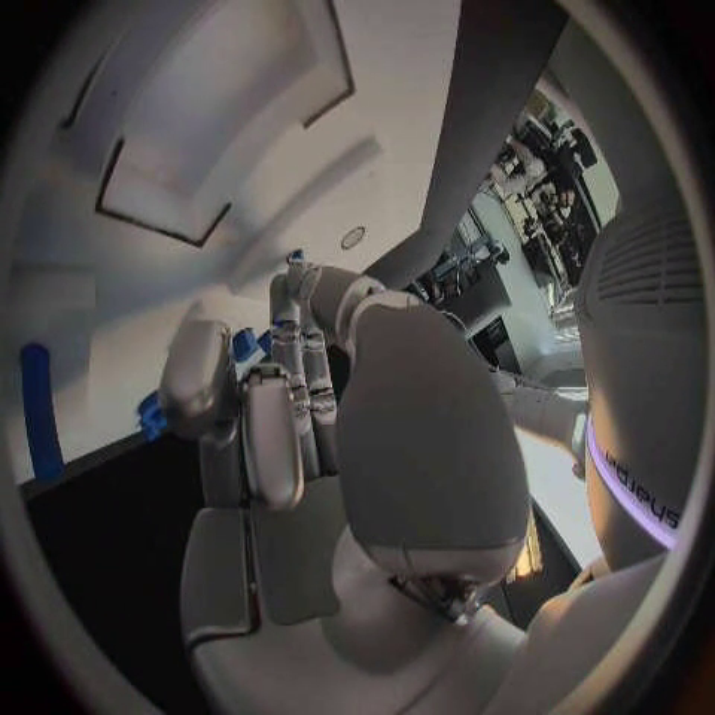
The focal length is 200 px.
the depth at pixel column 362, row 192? roughly 11.2 cm
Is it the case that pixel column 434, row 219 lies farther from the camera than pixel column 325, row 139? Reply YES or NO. YES
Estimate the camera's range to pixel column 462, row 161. roughly 14.1 cm
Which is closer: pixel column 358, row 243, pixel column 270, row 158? pixel column 270, row 158
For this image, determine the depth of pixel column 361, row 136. roughly 7.5 cm
